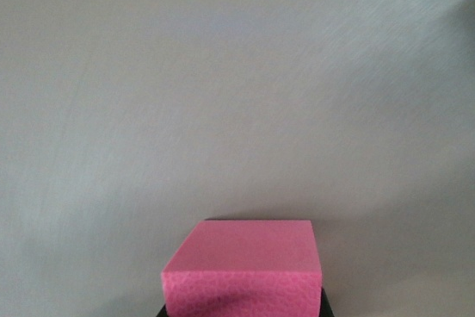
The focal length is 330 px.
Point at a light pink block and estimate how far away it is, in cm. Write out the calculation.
Position in the image: (241, 281)
Endpoints: (166, 303), (319, 301)
Size in the image = sqrt((319 - 166)^2 + (303 - 301)^2) = 153 px
Actual size: about 5.6 cm
Depth = focal length * actual size / size in the image = 330 * 5.6 / 153 = 12.1 cm
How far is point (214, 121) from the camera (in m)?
0.171
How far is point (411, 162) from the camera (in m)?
0.169
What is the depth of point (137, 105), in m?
0.172
